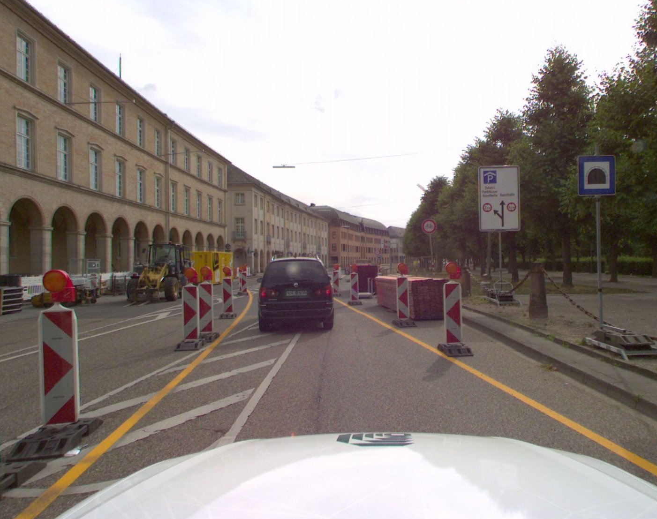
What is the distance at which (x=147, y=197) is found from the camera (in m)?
36.3

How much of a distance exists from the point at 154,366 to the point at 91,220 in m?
30.2

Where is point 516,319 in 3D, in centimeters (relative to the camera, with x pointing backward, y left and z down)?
(-965, -414, 130)

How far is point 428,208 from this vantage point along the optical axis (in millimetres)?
54616

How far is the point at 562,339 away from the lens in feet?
23.5

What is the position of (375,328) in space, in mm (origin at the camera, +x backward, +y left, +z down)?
(-10593, -1127, 1605)

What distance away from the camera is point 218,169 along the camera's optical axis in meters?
52.9

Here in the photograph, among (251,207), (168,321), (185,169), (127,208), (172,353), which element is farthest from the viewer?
(251,207)

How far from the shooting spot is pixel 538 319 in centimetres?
915

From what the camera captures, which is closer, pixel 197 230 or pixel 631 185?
pixel 631 185

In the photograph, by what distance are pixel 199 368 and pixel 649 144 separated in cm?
1333

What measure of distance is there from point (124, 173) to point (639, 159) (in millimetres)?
30880

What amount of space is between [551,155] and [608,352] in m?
15.9

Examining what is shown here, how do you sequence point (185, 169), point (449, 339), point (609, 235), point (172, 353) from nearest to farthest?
point (449, 339) < point (172, 353) < point (609, 235) < point (185, 169)

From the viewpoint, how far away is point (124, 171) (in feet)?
108

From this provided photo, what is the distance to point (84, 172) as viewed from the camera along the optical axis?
28.1 meters

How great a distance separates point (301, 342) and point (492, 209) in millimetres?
8045

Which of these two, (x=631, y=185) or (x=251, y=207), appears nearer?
(x=631, y=185)

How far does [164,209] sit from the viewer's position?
39.4 m

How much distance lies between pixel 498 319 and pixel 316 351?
4.79 metres

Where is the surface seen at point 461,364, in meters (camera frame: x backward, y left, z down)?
(-6.65, -2.01, 1.55)

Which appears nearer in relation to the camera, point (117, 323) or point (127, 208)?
point (117, 323)

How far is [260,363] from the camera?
7230mm
